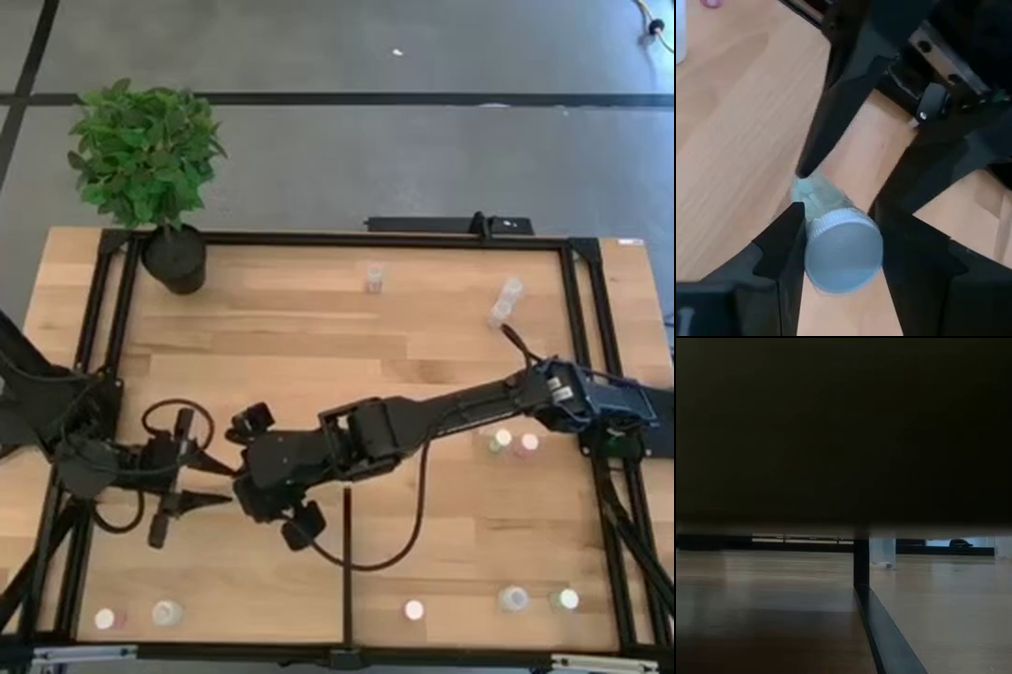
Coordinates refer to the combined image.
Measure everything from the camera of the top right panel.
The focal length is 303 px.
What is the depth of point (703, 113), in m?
0.265
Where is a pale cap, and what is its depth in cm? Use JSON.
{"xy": [840, 247], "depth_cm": 9.2}
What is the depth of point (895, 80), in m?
0.395
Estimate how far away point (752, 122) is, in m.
0.280
